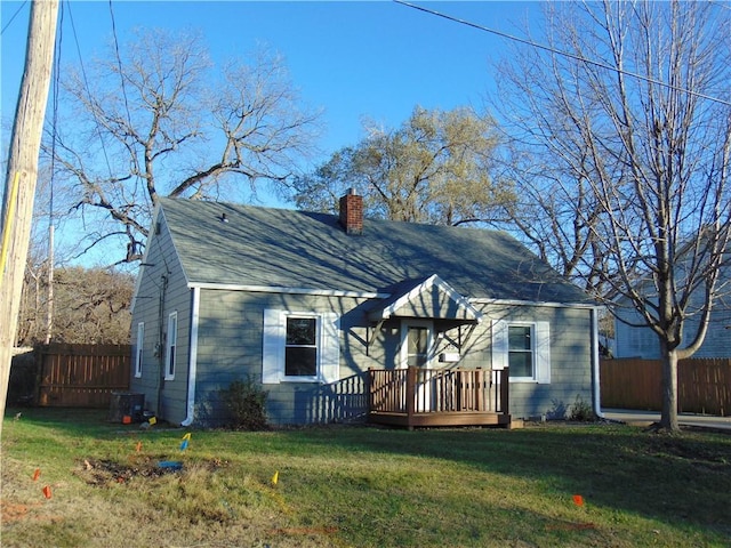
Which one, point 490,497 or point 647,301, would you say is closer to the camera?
point 490,497

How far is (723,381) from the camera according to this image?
21547 mm

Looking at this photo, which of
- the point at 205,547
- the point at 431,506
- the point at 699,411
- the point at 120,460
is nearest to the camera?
the point at 205,547

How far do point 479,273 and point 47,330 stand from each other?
17.9 meters

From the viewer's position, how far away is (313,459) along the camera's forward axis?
32.2 ft

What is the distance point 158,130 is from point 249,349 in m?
21.6

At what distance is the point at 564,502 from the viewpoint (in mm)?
8047

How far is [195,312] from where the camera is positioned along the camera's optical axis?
14.3 m

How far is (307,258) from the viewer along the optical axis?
1689cm

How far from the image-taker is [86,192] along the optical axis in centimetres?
3106

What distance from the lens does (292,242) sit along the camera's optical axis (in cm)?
1762

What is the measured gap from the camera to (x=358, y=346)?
15852mm

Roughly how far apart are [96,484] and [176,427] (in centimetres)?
665

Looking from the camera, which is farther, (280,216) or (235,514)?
(280,216)

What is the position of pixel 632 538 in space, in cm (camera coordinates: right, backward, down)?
(263, -702, 260)

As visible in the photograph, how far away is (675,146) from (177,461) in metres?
9.94

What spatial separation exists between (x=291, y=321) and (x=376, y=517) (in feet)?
28.7

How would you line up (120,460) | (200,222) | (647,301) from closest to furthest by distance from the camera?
(120,460) < (647,301) < (200,222)

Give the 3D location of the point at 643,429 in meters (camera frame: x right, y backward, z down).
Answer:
(5.66, -14.51, 3.17)

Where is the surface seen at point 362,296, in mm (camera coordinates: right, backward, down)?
(-64, -15977, 499)

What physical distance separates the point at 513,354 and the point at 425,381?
3594mm

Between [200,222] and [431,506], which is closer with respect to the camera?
[431,506]

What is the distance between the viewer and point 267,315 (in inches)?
592
